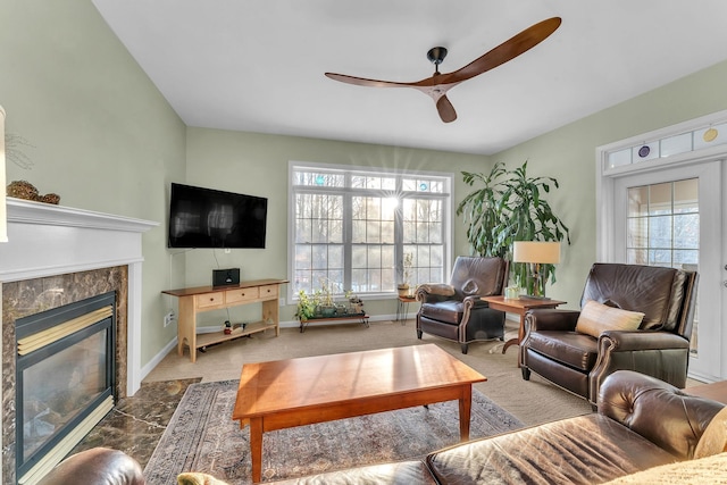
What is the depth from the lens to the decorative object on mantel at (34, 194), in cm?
136.7
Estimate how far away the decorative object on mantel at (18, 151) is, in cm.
149.3
